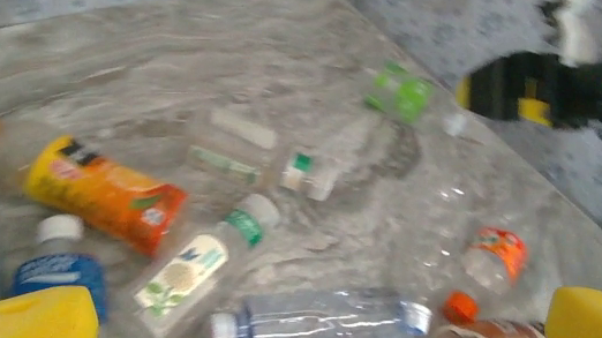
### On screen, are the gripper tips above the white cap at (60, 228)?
No.

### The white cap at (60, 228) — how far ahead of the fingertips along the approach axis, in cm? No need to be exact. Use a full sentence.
For the fingertips to be even with the white cap at (60, 228), the arm must advance 22 cm.

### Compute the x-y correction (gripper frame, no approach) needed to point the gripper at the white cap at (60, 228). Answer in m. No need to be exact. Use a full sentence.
The alignment correction needed for the white cap at (60, 228) in gripper coordinates is 0.20 m to the left and 0.14 m down.

